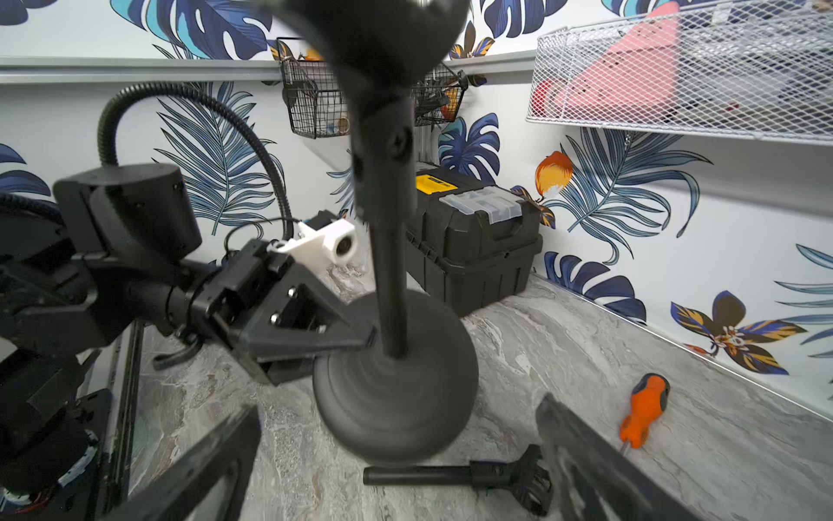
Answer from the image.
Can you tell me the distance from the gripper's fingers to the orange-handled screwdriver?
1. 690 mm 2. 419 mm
2
